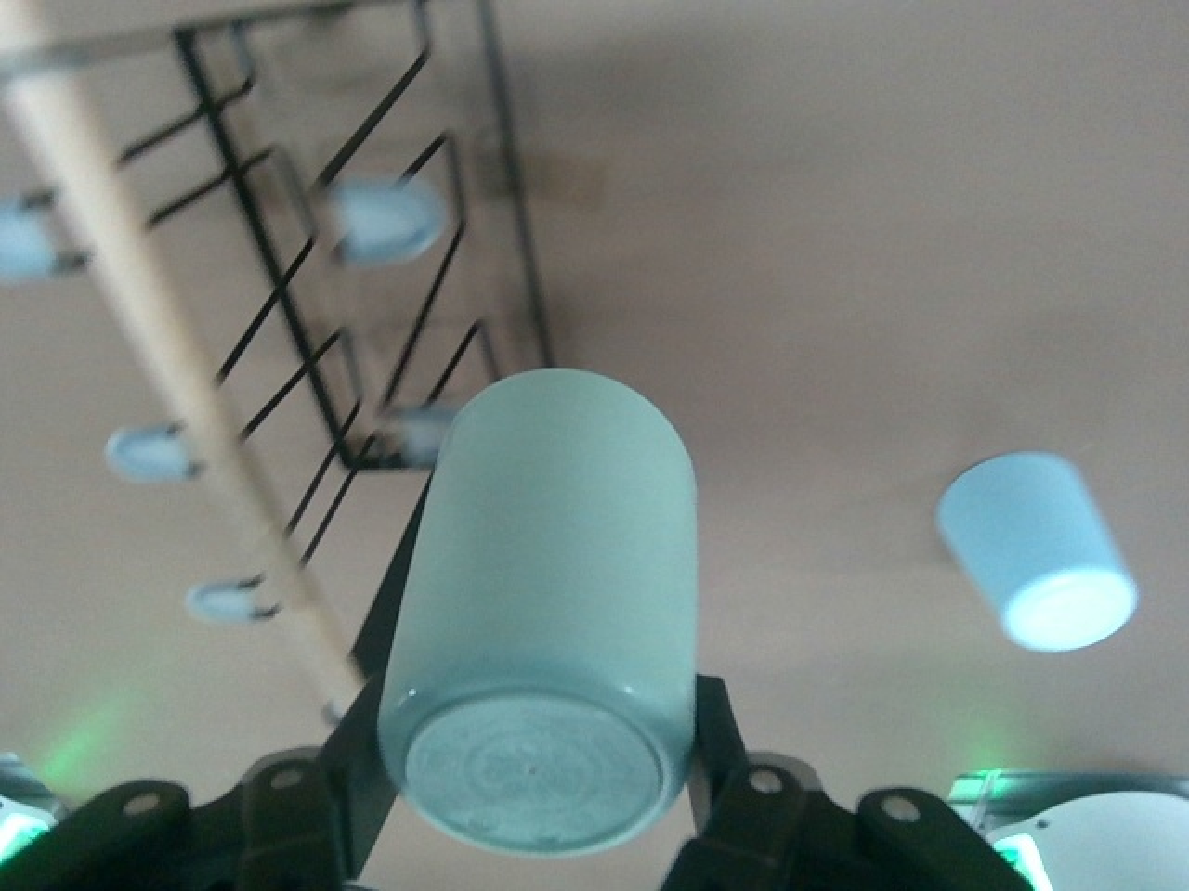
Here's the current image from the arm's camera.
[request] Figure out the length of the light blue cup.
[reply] Roughly 10.2 centimeters.
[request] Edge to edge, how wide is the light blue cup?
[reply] Roughly 6.7 centimeters.
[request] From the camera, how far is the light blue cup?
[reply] Roughly 34.2 centimeters.
